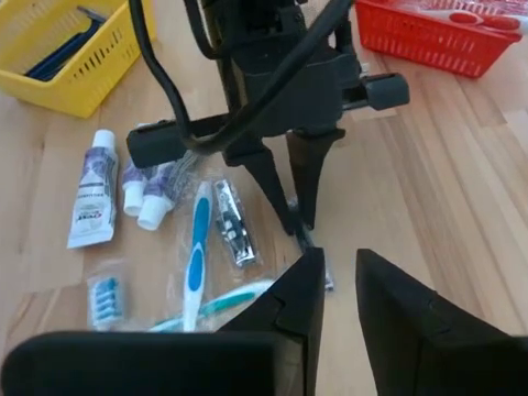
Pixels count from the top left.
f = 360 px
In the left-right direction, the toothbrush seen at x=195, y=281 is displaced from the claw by 9.1 cm left.
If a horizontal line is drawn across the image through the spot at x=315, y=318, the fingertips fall above it.
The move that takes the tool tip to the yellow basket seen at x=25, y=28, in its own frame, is 28.9 cm left, 9.2 cm up and 28.2 cm forward.
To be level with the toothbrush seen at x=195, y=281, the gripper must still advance 11.3 cm.
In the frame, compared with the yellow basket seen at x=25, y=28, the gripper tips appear lower.
